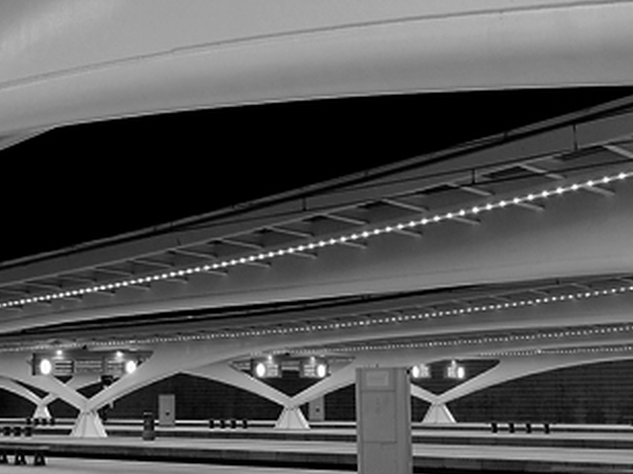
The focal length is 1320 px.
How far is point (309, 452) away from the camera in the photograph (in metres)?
39.5

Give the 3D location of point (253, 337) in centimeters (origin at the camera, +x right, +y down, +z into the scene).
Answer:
(-218, 342, 4522)

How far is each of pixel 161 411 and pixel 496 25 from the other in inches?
2379

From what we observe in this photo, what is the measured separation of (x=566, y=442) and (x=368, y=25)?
126 ft

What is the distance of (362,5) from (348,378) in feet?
194

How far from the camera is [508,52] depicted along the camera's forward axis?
5803mm

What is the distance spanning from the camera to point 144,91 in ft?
21.8

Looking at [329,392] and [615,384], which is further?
[329,392]

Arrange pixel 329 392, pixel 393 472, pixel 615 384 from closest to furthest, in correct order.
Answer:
pixel 393 472
pixel 615 384
pixel 329 392

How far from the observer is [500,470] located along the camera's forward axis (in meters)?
30.7

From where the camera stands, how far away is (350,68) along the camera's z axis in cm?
615

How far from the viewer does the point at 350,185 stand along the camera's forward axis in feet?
56.4

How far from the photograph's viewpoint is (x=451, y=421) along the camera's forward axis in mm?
63842

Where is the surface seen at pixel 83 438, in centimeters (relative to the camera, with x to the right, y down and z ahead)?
(-964, 835, 5412)

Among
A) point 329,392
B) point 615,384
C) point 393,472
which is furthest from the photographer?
point 329,392

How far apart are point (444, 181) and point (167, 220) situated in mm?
3638

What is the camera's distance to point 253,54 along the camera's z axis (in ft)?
20.4

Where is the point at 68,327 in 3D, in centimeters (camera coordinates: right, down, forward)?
(-772, 284, 4067)

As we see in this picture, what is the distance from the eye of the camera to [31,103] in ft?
23.2

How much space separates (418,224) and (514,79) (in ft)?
49.6

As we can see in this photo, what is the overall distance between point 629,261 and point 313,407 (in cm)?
5221
